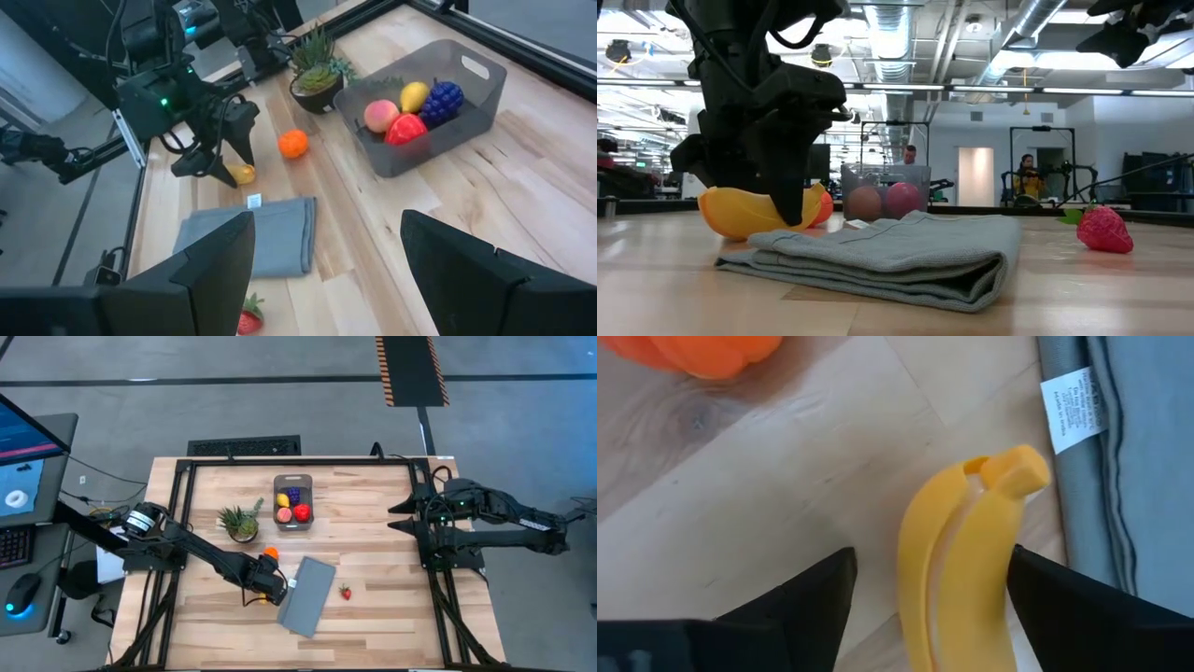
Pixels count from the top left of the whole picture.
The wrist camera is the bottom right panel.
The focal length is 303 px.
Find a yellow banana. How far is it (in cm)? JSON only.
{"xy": [964, 565], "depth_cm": 8.4}
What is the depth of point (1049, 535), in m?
0.126
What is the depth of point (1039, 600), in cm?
8.2
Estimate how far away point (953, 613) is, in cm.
8.8
